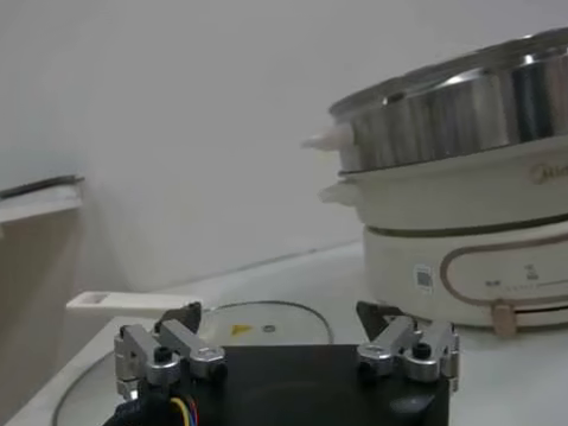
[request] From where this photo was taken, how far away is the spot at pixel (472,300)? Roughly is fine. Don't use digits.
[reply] three hundred eighteen millimetres
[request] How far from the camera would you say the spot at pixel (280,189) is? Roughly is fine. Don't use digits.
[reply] seven hundred thirty-six millimetres
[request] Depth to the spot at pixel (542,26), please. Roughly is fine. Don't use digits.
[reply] seven hundred four millimetres
